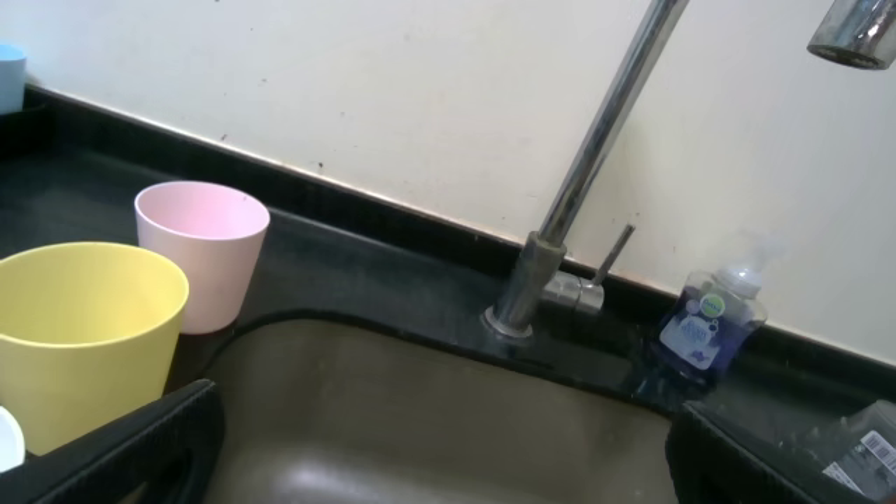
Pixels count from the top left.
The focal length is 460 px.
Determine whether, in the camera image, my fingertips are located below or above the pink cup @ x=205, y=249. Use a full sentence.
In the camera image, the fingertips are below the pink cup @ x=205, y=249.
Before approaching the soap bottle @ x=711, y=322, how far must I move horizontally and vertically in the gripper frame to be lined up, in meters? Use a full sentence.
The in-plane displacement from the gripper axis to the soap bottle @ x=711, y=322 amounts to 0.251 meters right and 0.188 meters down.
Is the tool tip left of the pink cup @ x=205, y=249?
Nope
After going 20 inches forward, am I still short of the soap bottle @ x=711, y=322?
Nope
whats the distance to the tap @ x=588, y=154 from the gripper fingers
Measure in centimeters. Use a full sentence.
The Euclidean distance from the gripper fingertips to the tap @ x=588, y=154 is 31.0 centimeters.
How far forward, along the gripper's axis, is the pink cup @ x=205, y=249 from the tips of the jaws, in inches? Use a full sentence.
Only counting the approach direction, the pink cup @ x=205, y=249 is forward of the fingertip plane by 6.8 inches.
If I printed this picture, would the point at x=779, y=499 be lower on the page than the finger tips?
Yep.
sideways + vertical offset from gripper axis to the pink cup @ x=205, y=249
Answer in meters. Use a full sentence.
To center the pink cup @ x=205, y=249 on the tool axis, the gripper moves 0.149 meters left and 0.051 meters down.
